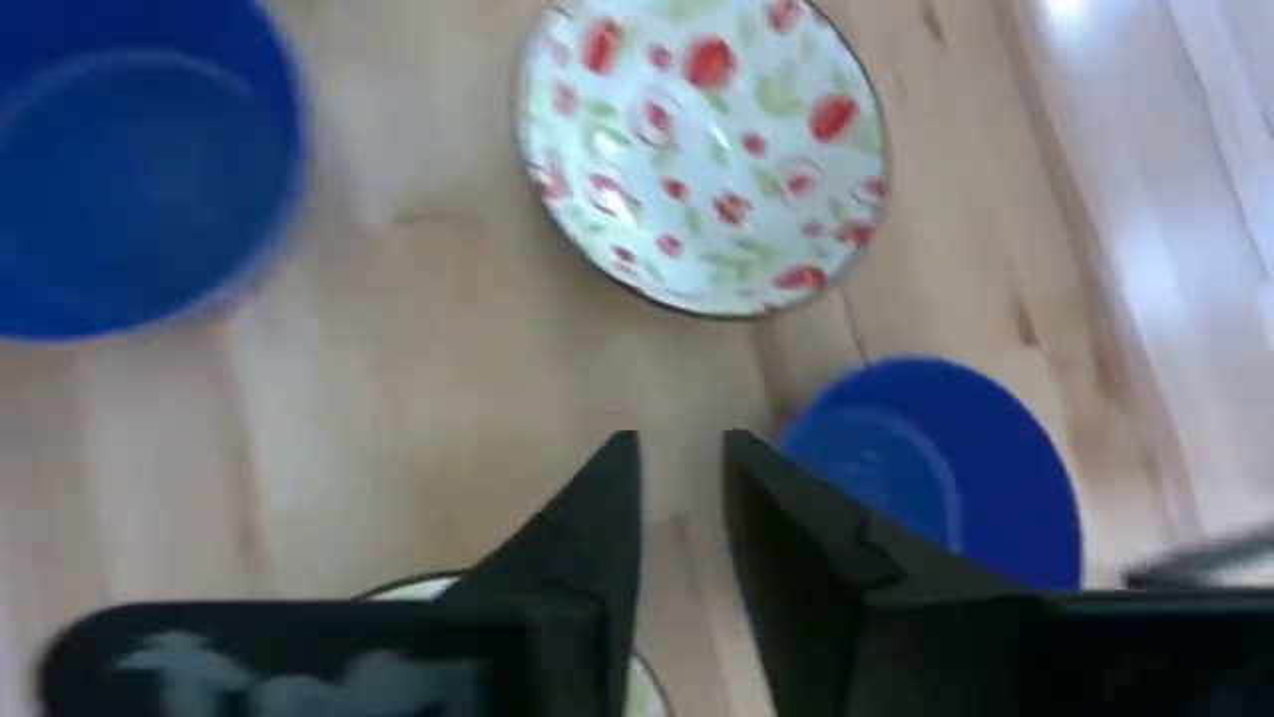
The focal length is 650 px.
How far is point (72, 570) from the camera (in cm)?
19.0
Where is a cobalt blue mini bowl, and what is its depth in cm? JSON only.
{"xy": [918, 435], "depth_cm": 25.1}
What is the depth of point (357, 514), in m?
0.21
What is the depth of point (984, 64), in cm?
29.2
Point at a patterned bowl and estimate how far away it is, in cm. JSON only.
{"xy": [701, 126], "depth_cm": 24.4}
